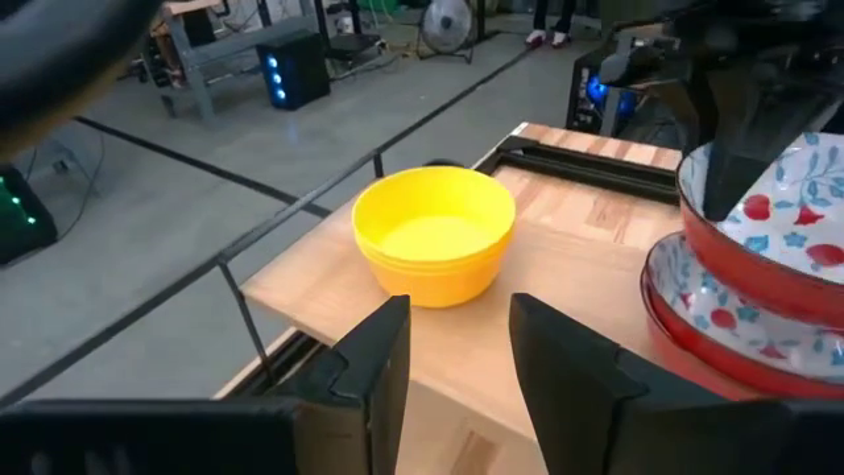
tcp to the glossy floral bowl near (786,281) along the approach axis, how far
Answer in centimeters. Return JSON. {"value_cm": 5.4}
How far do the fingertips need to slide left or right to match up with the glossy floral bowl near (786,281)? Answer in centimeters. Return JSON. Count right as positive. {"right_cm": 13.2}
